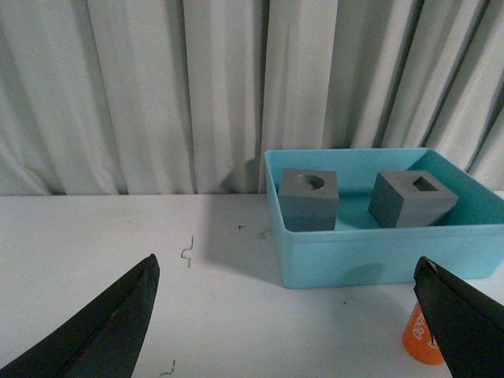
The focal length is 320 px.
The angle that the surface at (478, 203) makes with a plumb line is 10°.
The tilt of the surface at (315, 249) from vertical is 5°.
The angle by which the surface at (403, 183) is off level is 7°.
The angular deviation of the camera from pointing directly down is 59°.
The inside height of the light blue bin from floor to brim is 0.100 metres.
